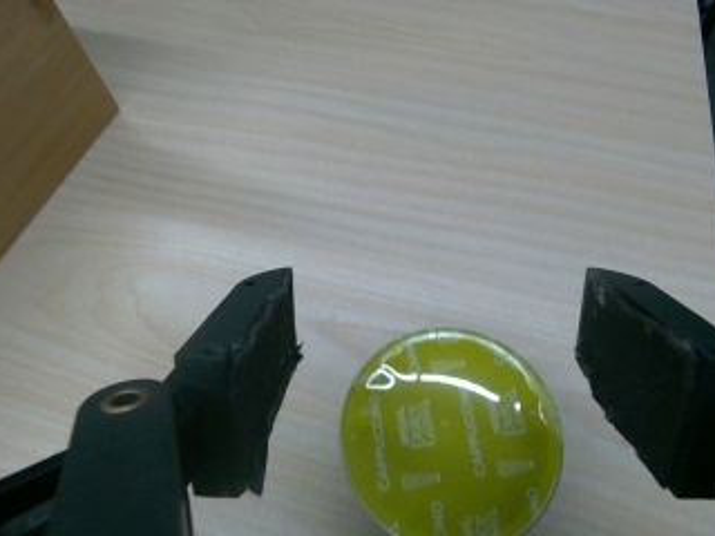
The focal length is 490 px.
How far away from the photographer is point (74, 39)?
0.675 ft

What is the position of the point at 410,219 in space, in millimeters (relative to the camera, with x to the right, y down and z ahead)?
(21, -19, 193)

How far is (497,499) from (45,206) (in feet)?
0.671

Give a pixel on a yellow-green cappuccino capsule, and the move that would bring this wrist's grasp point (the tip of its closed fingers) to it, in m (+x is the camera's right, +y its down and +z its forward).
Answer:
(450, 429), offset (0.005, 0.032, 0.002)

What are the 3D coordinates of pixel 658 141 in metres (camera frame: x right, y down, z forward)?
(0.135, -0.057, 0.208)

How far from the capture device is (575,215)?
189 mm

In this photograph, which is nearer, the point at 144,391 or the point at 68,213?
the point at 144,391

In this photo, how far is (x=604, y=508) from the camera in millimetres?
134

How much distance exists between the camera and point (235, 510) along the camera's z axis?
142 millimetres

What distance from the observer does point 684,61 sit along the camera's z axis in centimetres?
23.6

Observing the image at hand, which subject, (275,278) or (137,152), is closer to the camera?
(275,278)

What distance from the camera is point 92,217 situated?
20.4 cm

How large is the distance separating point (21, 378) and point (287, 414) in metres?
0.091

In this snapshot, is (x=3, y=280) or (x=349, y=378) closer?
(x=349, y=378)

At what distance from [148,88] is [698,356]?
256 mm

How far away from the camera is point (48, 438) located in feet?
0.519

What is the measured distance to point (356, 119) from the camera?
0.741 ft

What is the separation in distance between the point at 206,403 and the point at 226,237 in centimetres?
13.2
